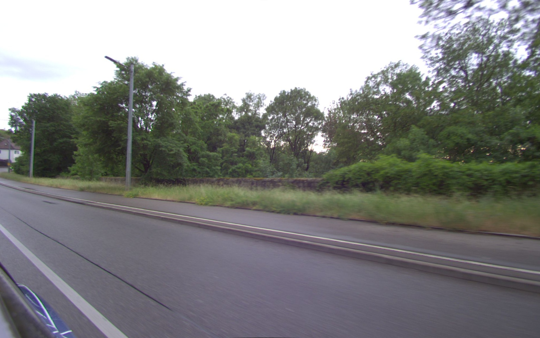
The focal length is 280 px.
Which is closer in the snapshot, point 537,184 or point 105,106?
point 537,184

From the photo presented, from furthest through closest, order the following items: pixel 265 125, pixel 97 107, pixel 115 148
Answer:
pixel 265 125, pixel 115 148, pixel 97 107

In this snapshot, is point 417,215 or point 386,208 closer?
point 417,215

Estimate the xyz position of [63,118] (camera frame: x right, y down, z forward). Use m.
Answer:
(-34.36, -8.16, 47.66)

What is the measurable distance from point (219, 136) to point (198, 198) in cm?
2488

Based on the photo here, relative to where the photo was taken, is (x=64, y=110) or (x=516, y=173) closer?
(x=516, y=173)

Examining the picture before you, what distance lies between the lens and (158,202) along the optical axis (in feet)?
46.4

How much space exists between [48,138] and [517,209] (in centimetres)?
5985

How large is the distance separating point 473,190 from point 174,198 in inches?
505

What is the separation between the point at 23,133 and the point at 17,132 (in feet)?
2.71

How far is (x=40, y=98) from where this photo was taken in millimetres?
47686

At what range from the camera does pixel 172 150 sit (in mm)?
20027

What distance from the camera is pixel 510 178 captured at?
31.0 ft

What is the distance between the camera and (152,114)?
22.7 m

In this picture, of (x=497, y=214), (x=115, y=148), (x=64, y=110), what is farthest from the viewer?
(x=64, y=110)

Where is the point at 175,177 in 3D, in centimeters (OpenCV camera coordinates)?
(-773, 82, 2390)

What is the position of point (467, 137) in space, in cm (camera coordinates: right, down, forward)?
(1386, -206, 1930)

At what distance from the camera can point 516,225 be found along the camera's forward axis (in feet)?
19.7

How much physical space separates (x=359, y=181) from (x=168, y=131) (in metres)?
17.9

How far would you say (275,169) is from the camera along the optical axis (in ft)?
58.7

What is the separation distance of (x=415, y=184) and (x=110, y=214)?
11.7 meters

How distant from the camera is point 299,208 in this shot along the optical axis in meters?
9.08

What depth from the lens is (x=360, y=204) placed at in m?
8.50
